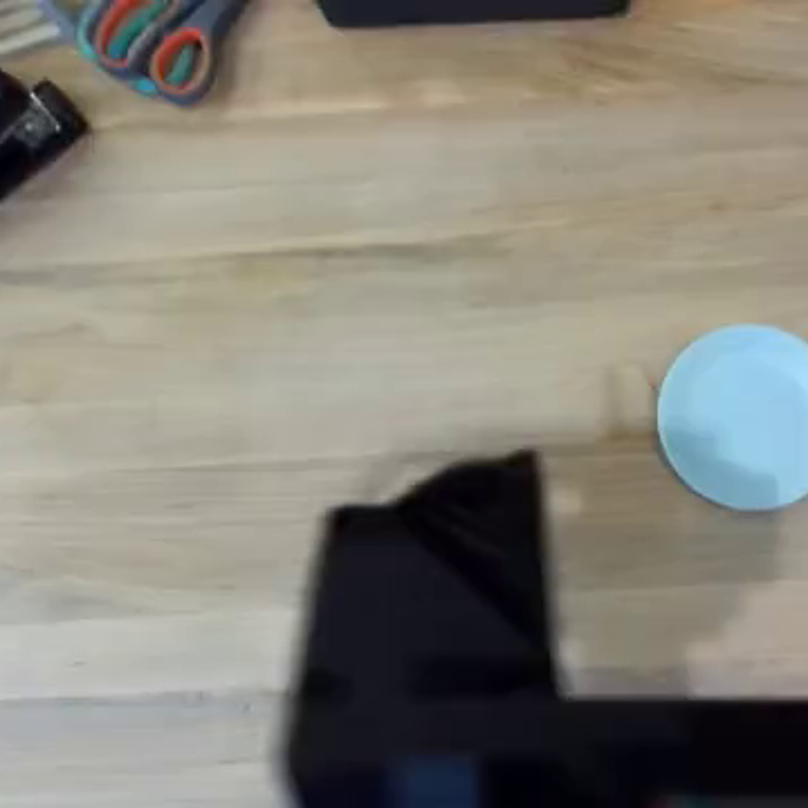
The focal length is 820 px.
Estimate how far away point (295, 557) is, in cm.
51.1
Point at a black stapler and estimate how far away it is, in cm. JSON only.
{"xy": [1, 126], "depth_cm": 50.7}
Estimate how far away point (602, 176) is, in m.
0.531
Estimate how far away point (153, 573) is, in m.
0.513
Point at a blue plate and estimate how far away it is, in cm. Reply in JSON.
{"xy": [750, 396], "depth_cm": 50.7}
